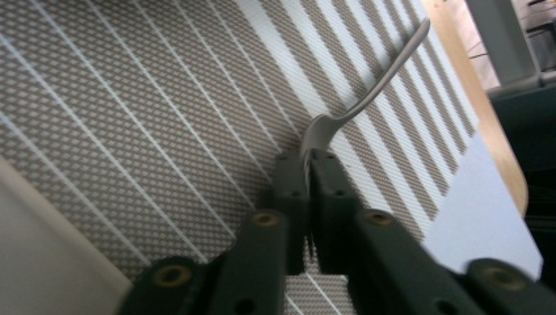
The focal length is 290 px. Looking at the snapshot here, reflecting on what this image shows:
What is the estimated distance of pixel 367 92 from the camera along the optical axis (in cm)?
15.4

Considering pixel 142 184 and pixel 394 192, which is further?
pixel 394 192

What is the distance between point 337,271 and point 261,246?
0.097 ft

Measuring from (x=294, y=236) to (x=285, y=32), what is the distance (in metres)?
0.092

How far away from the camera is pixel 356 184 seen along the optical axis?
5.56 inches

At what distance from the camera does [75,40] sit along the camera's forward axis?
8.3 centimetres

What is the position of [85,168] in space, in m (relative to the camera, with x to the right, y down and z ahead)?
(-0.055, 0.003, 0.081)

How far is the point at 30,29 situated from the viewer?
78 mm

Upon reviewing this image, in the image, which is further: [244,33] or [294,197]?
[244,33]

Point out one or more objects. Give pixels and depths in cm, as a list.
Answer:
- thin silver metal utensil (395, 68): 16.8 cm

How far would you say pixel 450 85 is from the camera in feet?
0.701

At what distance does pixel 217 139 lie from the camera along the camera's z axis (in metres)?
0.104

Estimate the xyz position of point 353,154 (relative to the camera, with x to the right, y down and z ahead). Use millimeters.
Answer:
(38, -1, 143)

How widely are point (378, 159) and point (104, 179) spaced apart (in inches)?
4.99

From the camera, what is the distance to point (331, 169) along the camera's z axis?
0.088m

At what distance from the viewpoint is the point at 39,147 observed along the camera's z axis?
7.5 centimetres

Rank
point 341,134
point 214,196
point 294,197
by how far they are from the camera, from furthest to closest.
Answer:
point 341,134
point 214,196
point 294,197
